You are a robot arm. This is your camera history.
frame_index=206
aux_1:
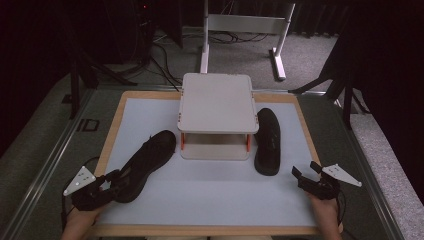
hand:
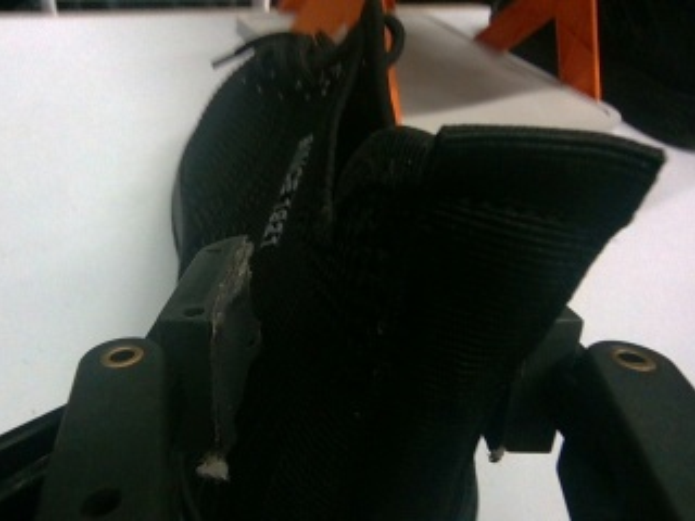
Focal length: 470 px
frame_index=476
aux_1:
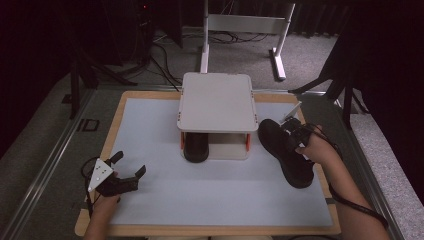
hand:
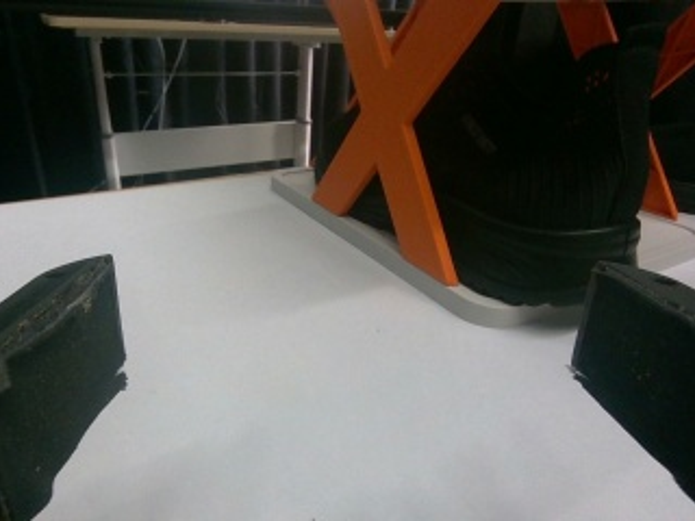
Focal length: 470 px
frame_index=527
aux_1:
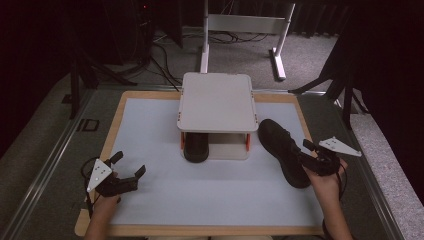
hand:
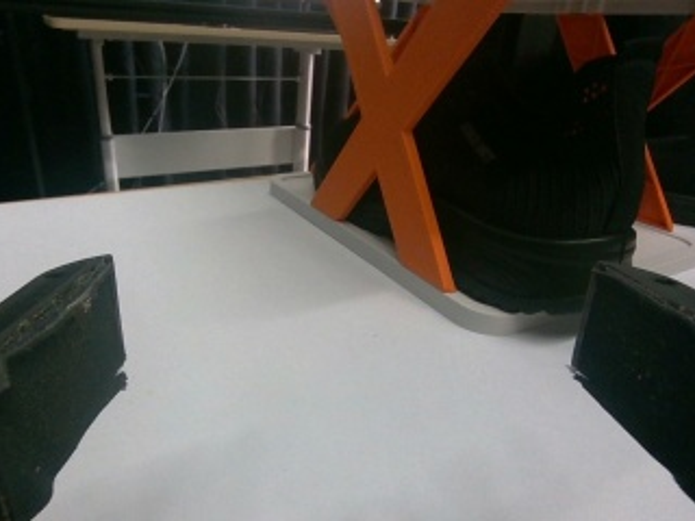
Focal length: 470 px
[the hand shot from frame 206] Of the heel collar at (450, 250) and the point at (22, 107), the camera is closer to the heel collar at (450, 250).
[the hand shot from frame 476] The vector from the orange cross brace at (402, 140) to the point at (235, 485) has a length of 19 centimeters.
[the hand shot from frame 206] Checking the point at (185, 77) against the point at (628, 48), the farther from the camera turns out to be the point at (628, 48).
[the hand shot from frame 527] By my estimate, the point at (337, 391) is 19 centimeters from the camera.
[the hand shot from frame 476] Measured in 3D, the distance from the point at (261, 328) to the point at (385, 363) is 6 centimeters.
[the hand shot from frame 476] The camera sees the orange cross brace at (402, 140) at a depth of 26 centimeters.
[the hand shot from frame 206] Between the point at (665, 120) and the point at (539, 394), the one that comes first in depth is the point at (539, 394).
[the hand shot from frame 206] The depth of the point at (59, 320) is 16 centimeters.
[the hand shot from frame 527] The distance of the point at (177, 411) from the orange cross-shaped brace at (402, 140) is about 18 centimeters.
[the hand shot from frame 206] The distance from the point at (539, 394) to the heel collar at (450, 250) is 3 centimeters.
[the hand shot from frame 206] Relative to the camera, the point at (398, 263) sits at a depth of 7 centimeters.
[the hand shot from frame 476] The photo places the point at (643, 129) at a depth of 22 centimeters.
